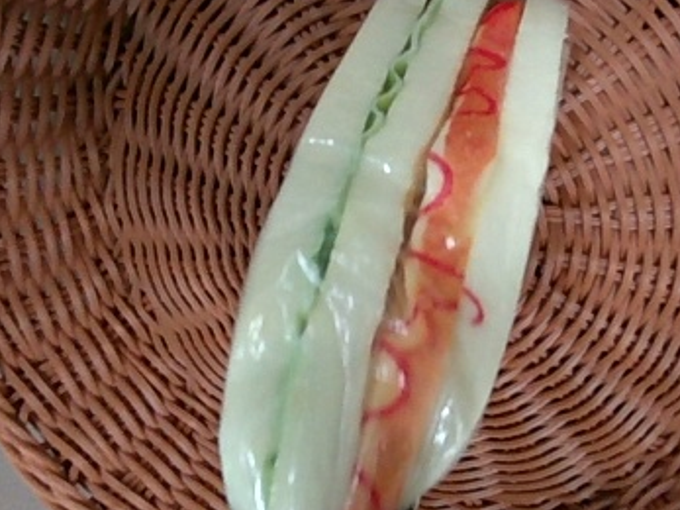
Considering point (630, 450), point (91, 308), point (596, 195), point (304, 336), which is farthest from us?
point (91, 308)

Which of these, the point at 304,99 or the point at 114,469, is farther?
the point at 114,469

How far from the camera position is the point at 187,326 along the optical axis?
26.5 centimetres

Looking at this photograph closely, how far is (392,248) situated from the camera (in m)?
0.16

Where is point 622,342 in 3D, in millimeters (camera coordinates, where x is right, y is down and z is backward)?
(87, 27, -227)

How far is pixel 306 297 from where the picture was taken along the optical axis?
0.15 meters

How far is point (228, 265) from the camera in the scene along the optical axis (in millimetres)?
253

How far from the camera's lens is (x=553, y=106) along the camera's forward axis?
17.2 cm

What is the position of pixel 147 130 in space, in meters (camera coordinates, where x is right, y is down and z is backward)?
(-0.059, -0.039, -0.243)

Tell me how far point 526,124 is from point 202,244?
4.87 inches

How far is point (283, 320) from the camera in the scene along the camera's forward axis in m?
0.15

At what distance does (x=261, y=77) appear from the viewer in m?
0.23

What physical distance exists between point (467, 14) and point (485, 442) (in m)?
0.14

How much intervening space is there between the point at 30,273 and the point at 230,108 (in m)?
0.08

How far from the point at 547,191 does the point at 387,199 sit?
0.08 meters

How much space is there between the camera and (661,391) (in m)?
0.23

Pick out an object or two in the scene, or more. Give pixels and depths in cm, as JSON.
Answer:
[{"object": "sandwich", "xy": [379, 301], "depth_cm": 15.1}]

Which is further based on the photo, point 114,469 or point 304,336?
point 114,469
